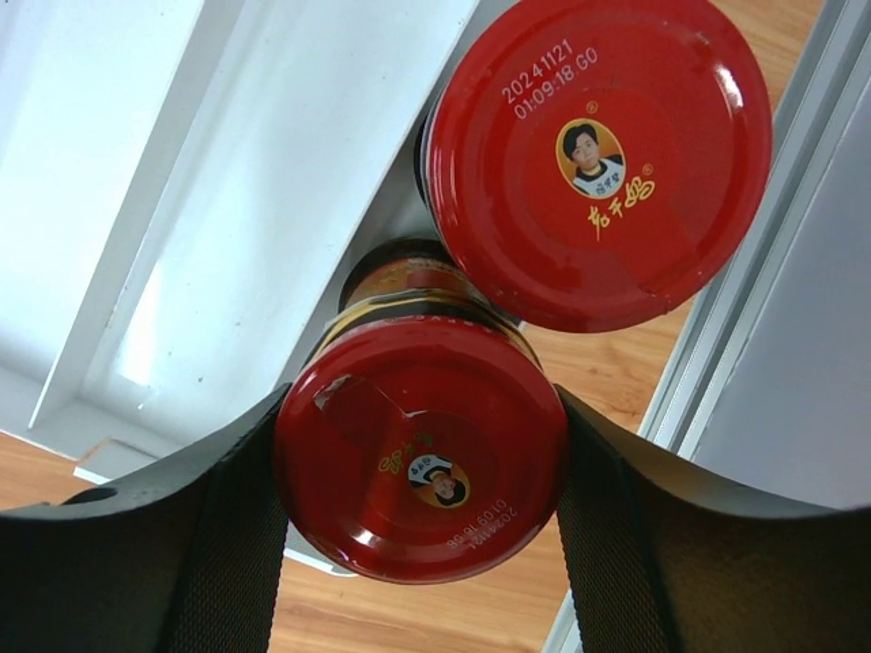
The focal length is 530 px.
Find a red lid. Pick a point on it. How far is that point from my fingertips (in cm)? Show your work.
Where the fingertips would meet: pixel (425, 396), depth ≈ 14.9 cm
Red lid: pixel (585, 234), depth ≈ 10.0 cm
Forward = object depth − fingertip depth = 10.0 − 14.9 = -4.9 cm
Right of the fingertips ≈ 3.1 cm
Down from the fingertips ≈ -3.7 cm
Distance = √(forward² + right² + down²) = √((-4.9)² + 3.1² + (-3.7)²) = 6.9 cm
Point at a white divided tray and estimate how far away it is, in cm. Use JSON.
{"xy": [207, 153], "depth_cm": 21.6}
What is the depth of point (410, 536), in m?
0.116
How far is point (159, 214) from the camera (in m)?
0.222
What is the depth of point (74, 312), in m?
0.232
